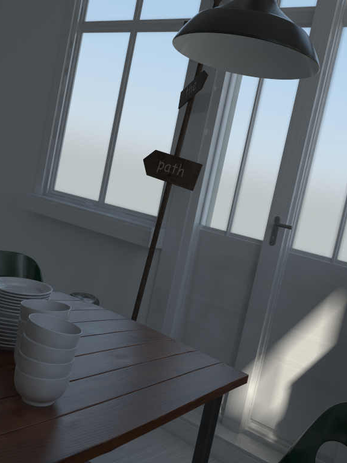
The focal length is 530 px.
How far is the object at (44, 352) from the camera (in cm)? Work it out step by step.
Opposite edges: (42, 310), (42, 406)
Physical size: about 25.9 cm
Size in the image = 406 - 310 = 96 px
Distance from the camera = focal length * physical size / size in the image = 530 * 25.9 / 96 = 143.0 cm
